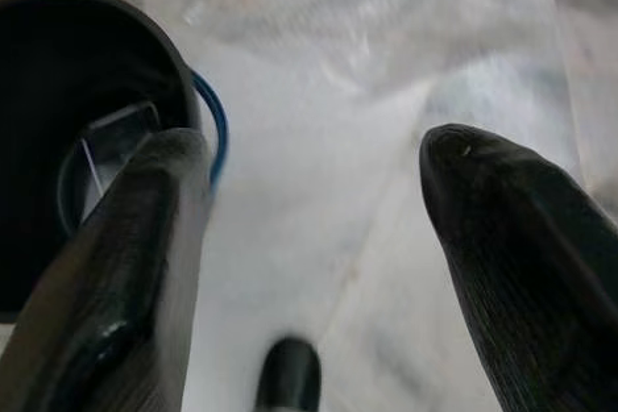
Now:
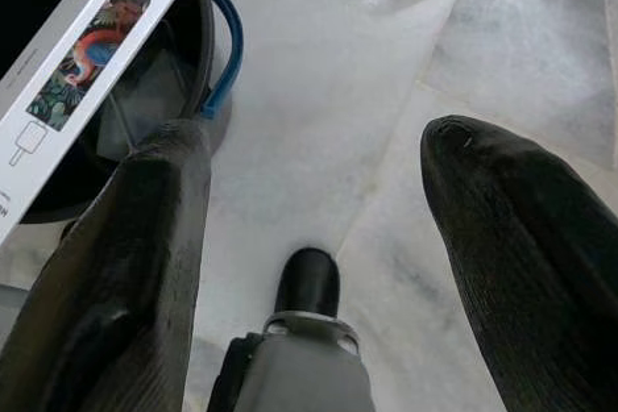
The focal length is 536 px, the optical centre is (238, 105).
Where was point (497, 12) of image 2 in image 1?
[470, 103]
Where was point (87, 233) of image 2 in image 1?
on the gripper
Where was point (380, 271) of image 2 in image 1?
[361, 362]
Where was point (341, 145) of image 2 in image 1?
[323, 231]
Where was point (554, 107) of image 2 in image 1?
hidden
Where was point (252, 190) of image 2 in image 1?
[234, 276]
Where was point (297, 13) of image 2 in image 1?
[280, 100]
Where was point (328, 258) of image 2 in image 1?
[310, 350]
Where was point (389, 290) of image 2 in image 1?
[371, 381]
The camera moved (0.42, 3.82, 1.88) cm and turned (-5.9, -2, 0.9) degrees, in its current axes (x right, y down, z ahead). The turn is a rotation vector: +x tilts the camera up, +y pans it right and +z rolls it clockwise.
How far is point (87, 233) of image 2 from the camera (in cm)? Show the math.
In image 1: it moves with the camera, so can't triangulate
Estimated depth ≈ 6.3 cm
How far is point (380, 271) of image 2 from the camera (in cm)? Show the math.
In image 1: (361, 362)
Lens distortion: small
With the camera's turn undone = (361, 362) rotated by (5.9, 2, -0.9) degrees = (379, 297)
Disparity in y = 297 − 271 = 26 px
Pixels from centre = 297 − 105 = 192 px
Depth = (focal length × move down − pixels from centre × move ahead) ÷ disparity = (536 × 3.82 − 192 × 1.88) ÷ 26 = (2047.52 − 360.96) ÷ 26 = 1686.56 ÷ 26 = 64.9 cm
